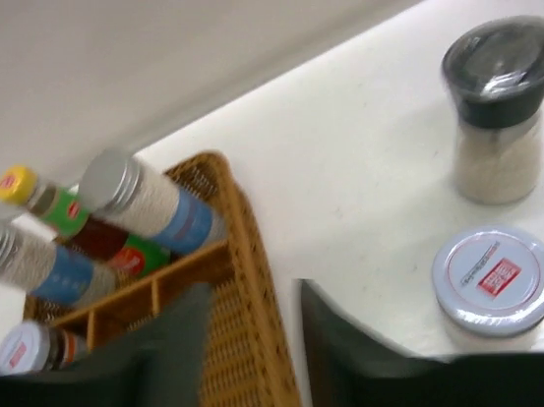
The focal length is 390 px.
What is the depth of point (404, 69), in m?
0.43
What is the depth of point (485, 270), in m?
0.21
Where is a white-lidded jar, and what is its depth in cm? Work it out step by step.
Pixel: (131, 196)
Edge pixels: (136, 234), (170, 179)
Span in pixels = √((170 - 136)² + (234 - 179)²) = 65 px
Actual span ≈ 5.6 cm
Depth = focal length · actual span / span in pixels = 390 · 5.6 / 65 = 33.6 cm
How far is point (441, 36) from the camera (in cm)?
42.5
